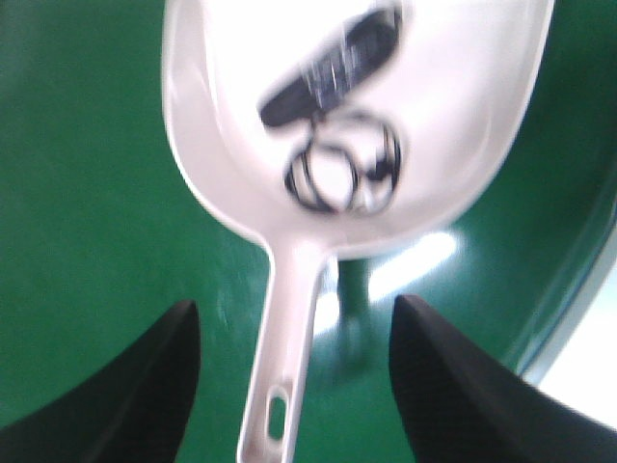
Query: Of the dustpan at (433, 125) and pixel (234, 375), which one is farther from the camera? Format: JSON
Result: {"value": "pixel (234, 375)"}
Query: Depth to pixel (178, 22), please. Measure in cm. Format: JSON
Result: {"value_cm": 31.8}
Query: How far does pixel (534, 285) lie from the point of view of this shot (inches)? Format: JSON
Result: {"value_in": 10.9}
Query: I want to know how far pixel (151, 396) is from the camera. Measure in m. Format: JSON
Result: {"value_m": 0.081}
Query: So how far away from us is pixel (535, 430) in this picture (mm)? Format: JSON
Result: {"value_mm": 65}
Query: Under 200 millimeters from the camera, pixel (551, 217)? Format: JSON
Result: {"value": false}
